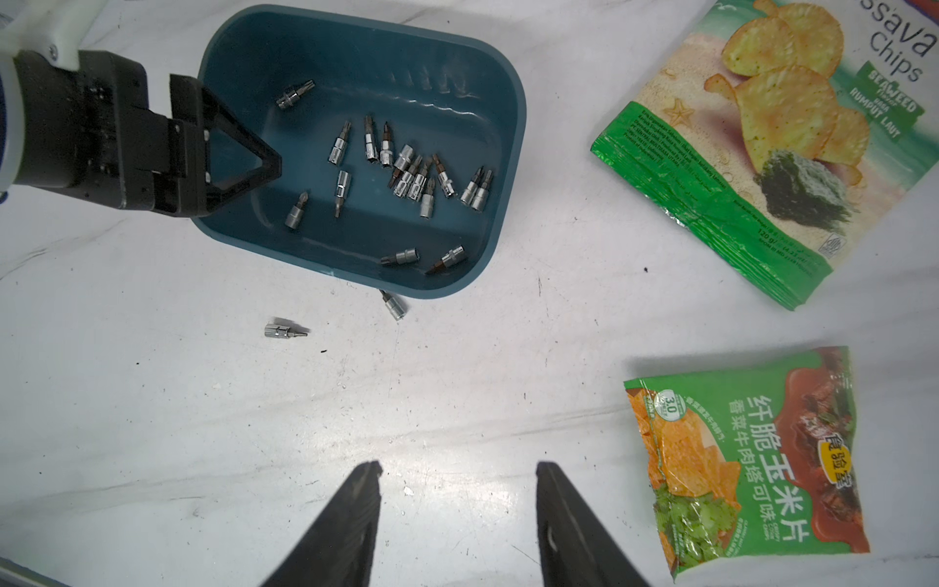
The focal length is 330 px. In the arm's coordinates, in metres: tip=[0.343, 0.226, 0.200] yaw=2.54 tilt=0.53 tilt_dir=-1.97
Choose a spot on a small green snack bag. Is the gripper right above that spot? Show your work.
Small green snack bag: pixel (748, 435)
Spot straight below the gripper: (487, 372)
Gap right in the image ≈ 0.186 m
Gap up in the image ≈ -0.032 m
Image right, in the arm's axes = (cos(yaw), sin(yaw)) = (cos(2.54), sin(2.54)) = (-0.824, 0.566)
Image up, in the arm's axes = (-sin(yaw), cos(yaw)) = (-0.566, -0.824)
Move = gap right × image right + gap up × image up = 0.186 × (-0.824, 0.566) + (-0.032) × (-0.566, -0.824) = (-0.135, 0.132) m
New position = tip + move = (0.343, 0.226) + (-0.135, 0.132) = (0.208, 0.358) m
Distance to move = √((-0.135)² + 0.132²) = 0.189 m
Lined up (within 0.02 m)? 0.189 ≥ 0.02, so no
